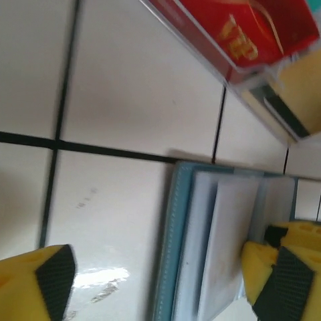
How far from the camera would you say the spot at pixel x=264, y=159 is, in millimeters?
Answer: 210 millimeters
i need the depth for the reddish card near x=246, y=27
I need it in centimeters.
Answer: 13.4 centimeters
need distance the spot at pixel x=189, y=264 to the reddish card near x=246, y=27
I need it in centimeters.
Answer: 13.3 centimeters
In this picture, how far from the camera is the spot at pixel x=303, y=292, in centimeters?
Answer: 7.3 centimeters
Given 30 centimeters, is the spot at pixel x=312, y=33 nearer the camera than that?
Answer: yep
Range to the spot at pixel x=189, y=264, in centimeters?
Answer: 15.2 centimeters
